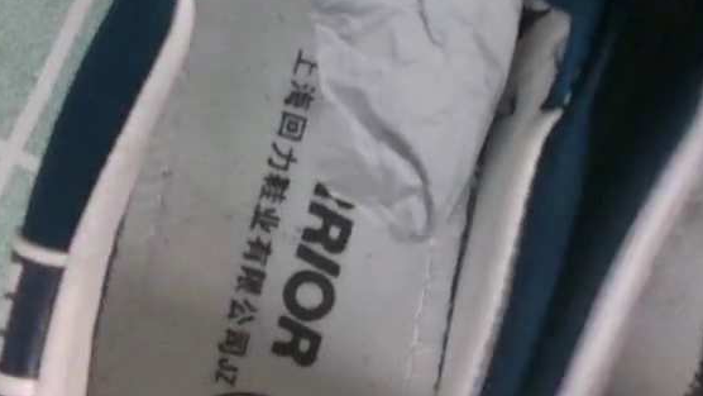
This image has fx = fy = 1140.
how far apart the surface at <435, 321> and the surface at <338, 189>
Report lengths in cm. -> 2.8 cm.
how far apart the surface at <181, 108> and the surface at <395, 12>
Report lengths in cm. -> 4.3 cm.
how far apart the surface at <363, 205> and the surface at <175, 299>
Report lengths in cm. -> 3.6 cm.
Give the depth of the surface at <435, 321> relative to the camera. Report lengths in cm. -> 19.5 cm.
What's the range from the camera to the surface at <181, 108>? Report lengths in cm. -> 19.5 cm.
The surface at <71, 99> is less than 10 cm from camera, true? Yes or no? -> No.
